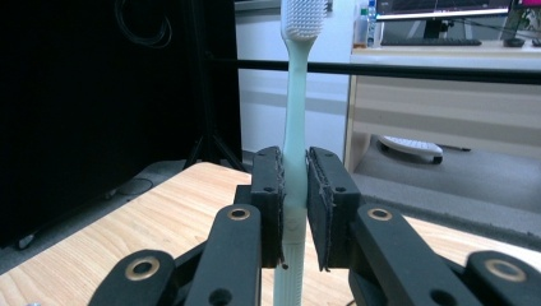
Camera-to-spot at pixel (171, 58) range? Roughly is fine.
The distance between the lens and the spot at pixel (171, 58) is 60 inches.

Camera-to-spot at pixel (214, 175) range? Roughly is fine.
The distance between the lens and the spot at pixel (214, 175) is 22 inches.

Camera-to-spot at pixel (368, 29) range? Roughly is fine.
The distance between the lens and the spot at pixel (368, 29) is 55 inches.

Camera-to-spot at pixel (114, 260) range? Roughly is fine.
The distance between the lens and the spot at pixel (114, 260) is 14 inches.

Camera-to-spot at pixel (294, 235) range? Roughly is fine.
The distance between the lens and the spot at pixel (294, 235) is 4 inches.

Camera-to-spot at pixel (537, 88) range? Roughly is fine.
The distance between the lens and the spot at pixel (537, 88) is 42 inches.

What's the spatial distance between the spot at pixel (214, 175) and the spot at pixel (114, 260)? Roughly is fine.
The straight-line distance between the spot at pixel (214, 175) and the spot at pixel (114, 260) is 9 inches.

